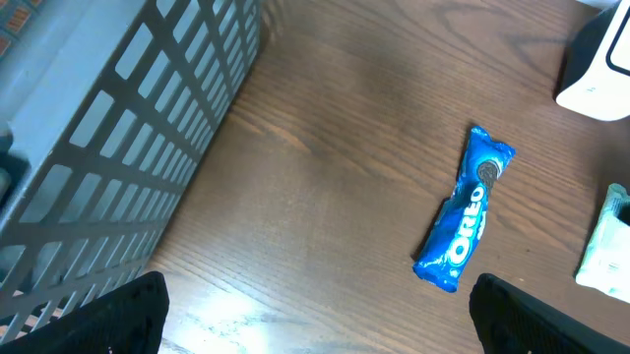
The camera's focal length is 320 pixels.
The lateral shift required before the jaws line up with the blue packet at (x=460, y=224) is 15.4 centimeters to the right.
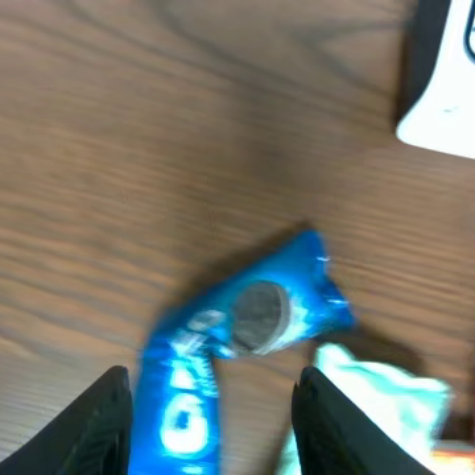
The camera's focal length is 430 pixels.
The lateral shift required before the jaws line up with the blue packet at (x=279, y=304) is 3.7 centimeters to the right.
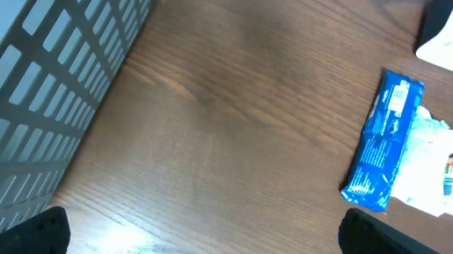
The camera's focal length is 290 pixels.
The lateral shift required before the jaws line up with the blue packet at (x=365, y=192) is 20.9 centimeters to the right.
